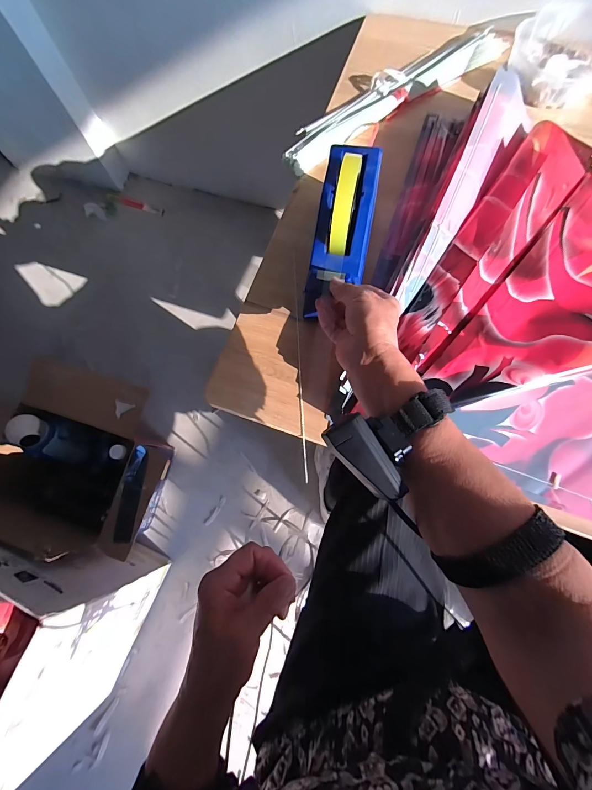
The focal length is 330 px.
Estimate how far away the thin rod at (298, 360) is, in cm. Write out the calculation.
Edge pixels: (295, 270), (307, 482)
True size: about 28.8 cm
Size in the image = sqrt((307 - 295)^2 + (482 - 270)^2) = 212 px
Distance from the camera = focal length * true size / size in the image = 330 * 28.8 / 212 = 44.8 cm
